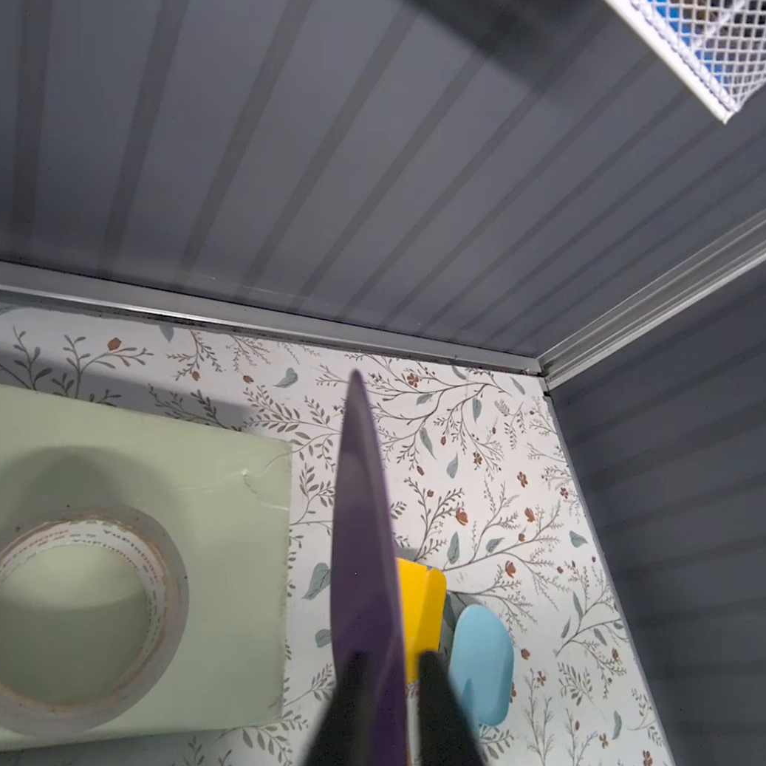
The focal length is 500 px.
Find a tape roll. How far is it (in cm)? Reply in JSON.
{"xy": [117, 528], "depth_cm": 25.9}
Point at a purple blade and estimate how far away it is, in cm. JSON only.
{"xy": [368, 629], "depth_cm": 10.4}
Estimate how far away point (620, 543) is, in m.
0.664
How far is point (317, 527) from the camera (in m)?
0.411
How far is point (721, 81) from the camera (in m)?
0.208
